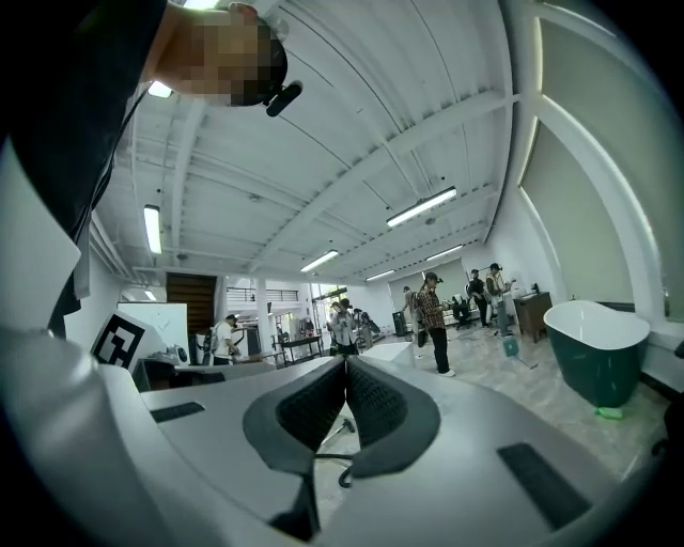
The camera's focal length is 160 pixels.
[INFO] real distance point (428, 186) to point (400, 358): 2.72 meters
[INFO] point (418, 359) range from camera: 3.19 meters
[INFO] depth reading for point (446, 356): 2.05 meters
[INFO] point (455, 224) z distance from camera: 3.67 meters
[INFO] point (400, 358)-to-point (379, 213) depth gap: 0.74 meters
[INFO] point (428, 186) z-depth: 2.28 meters
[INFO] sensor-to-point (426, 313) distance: 2.15 meters
